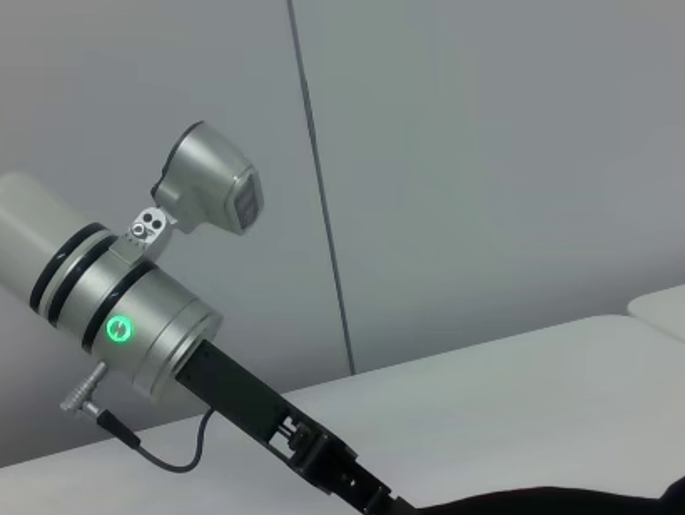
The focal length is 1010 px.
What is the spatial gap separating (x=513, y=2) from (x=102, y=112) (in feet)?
1.095

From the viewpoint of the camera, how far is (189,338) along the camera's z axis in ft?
1.634

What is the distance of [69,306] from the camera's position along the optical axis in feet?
1.630

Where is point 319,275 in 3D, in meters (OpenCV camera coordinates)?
(-0.019, 0.015, 0.843)

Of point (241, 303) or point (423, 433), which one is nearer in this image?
point (423, 433)

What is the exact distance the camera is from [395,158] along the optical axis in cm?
82.6

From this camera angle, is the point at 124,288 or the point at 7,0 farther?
the point at 7,0

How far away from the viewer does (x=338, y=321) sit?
859mm

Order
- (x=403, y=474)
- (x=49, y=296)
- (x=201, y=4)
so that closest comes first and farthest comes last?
(x=49, y=296), (x=403, y=474), (x=201, y=4)

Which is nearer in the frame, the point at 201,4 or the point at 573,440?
the point at 573,440

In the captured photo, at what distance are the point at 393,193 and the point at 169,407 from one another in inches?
10.07

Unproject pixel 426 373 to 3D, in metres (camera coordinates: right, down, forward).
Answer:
(0.065, 0.089, 0.780)

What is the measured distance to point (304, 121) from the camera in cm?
80.2

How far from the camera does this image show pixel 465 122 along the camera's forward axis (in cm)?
82.9

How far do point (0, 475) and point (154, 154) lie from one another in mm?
265

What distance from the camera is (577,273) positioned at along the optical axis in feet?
2.921

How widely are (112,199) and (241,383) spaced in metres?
0.334

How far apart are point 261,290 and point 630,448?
33.4cm

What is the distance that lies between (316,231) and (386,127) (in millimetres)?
102

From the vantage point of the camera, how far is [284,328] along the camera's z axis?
851 mm

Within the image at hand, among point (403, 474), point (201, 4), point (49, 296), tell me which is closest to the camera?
point (49, 296)

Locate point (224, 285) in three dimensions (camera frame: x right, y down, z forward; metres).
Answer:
(-0.097, 0.023, 0.829)

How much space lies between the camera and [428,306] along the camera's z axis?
87.1cm
